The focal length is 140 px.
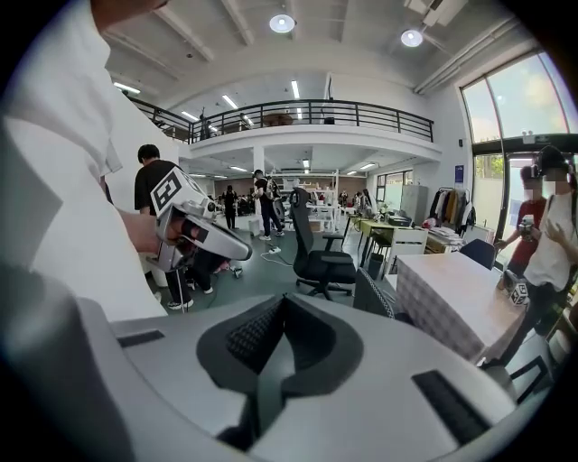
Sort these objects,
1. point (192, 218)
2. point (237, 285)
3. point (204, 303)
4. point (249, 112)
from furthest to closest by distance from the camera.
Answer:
point (249, 112), point (237, 285), point (204, 303), point (192, 218)

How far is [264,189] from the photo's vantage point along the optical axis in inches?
110.54

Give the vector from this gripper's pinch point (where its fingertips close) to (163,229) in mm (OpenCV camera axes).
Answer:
(-160, -52, 41)

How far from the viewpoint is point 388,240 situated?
1.800 m

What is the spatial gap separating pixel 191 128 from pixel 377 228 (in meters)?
5.959

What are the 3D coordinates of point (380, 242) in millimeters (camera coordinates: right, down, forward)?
(1380, 198, 1790)

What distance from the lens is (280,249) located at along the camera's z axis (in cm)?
269.0

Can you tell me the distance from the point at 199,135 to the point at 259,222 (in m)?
3.982

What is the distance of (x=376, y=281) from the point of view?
158.9cm

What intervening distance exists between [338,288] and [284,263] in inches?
39.56

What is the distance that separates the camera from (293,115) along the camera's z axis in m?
3.314

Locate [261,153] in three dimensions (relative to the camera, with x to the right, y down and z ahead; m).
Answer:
(-0.692, -2.012, 3.357)

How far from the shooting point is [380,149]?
2.980 m

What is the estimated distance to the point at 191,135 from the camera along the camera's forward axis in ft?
11.980

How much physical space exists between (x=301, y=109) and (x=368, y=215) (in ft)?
11.287

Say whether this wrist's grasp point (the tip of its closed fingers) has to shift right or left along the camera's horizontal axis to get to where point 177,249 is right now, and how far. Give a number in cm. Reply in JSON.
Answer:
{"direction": "left", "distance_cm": 16.0}

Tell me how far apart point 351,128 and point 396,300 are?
146.44 inches

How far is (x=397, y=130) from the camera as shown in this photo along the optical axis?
273.2 centimetres

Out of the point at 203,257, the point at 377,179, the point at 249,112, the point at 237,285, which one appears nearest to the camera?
the point at 203,257

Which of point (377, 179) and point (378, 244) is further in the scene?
point (377, 179)

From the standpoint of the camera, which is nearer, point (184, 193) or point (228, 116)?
point (184, 193)

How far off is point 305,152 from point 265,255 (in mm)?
3926

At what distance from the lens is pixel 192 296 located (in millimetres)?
1341

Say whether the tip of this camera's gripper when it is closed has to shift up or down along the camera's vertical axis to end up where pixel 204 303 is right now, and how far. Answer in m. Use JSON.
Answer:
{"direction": "down", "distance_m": 0.773}

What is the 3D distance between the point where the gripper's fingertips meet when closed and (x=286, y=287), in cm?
163.2

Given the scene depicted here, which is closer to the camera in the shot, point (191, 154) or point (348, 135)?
point (348, 135)

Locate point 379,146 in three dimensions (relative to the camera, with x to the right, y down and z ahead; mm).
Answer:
(2416, -2156, 2855)
